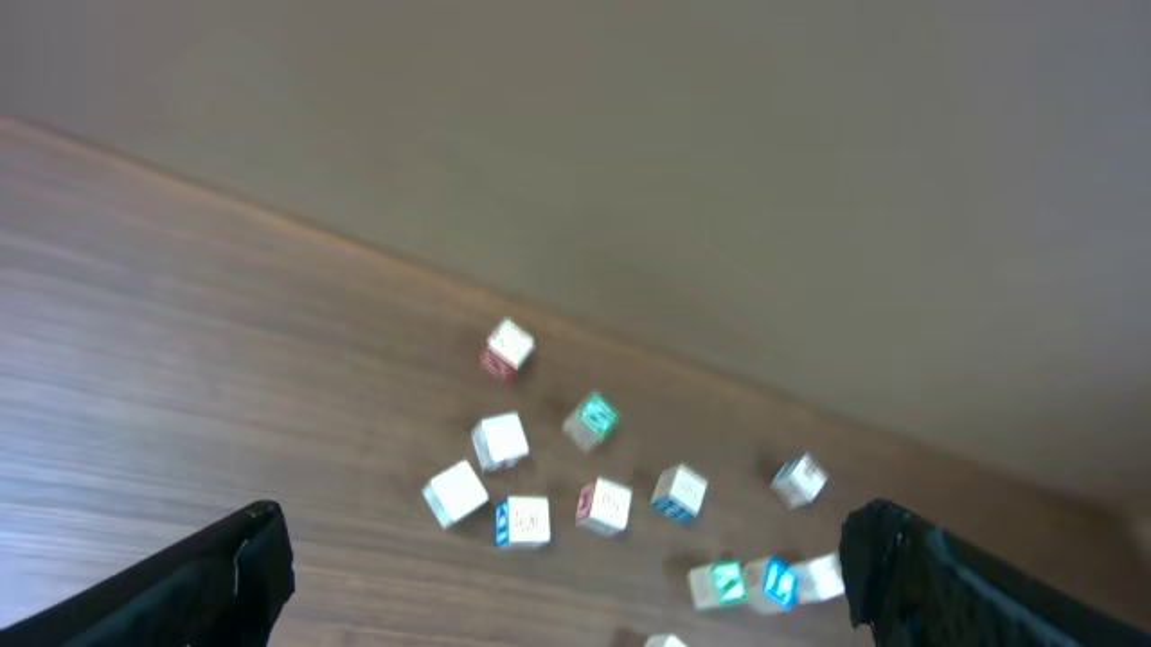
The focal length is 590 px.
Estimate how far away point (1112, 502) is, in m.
0.750
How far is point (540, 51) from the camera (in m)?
0.339
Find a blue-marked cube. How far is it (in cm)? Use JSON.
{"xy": [680, 486], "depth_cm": 47.3}
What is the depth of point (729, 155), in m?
0.385
